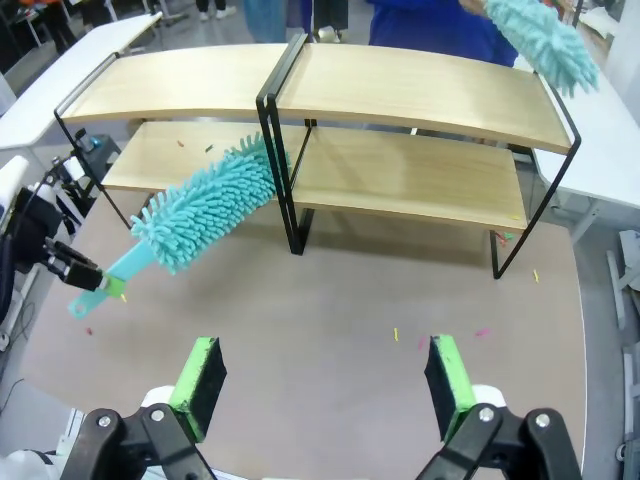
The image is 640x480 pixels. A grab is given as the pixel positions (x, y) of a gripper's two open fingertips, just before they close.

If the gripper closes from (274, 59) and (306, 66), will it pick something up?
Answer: Yes

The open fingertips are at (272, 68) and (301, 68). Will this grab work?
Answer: Yes

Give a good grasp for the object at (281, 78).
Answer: [[265, 76], [302, 72]]

